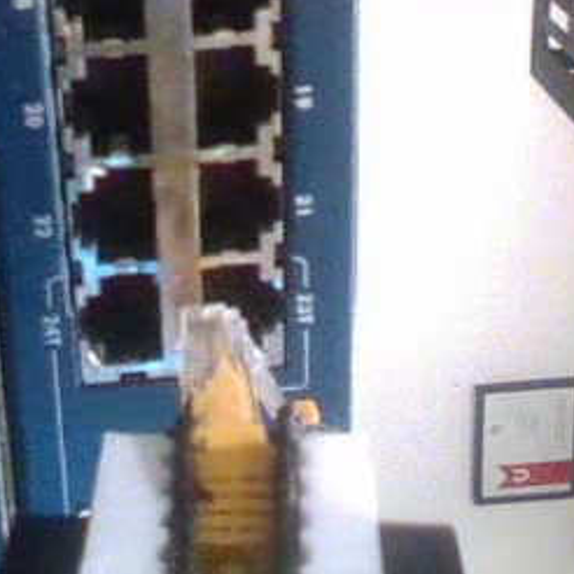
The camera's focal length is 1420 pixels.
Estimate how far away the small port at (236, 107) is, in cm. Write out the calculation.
Physical size ≈ 1.2 cm
Edges: (236, 47), (236, 143)
Size in the image = 143 − 47 = 96 px
Depth = focal length × physical size / size in the image = 1420 × 1.2 / 96 = 17.8 cm
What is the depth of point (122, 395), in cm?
17.9
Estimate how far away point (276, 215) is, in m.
0.173
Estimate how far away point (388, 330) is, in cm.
346.2
